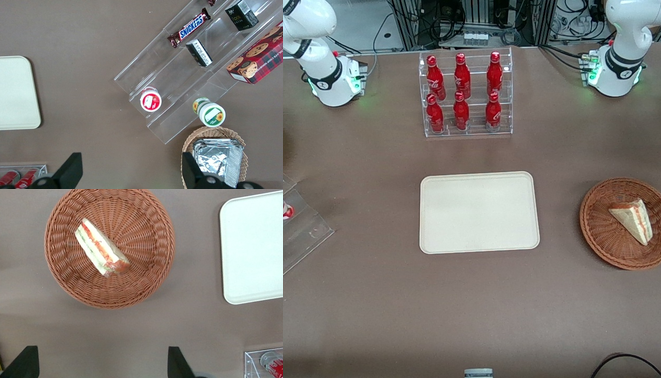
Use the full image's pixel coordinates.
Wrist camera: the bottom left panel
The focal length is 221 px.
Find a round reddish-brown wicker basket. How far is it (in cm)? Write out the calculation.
Pixel: (149, 276)
Edges: (63, 196), (156, 289)
Apparent size = sqrt((156 - 63)^2 + (289 - 196)^2) = 132 px
Actual size: about 29.0 cm
Depth = focal length * actual size / apparent size = 221 * 29.0 / 132 = 48.6 cm
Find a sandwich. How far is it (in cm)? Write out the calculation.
Pixel: (101, 248)
Edges: (88, 258), (109, 239)
Apparent size = sqrt((109 - 88)^2 + (258 - 239)^2) = 28 px
Actual size: about 5.8 cm
Depth = focal length * actual size / apparent size = 221 * 5.8 / 28 = 45.8 cm
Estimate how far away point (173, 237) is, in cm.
48.3
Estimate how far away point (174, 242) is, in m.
0.487
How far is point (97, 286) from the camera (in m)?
0.562
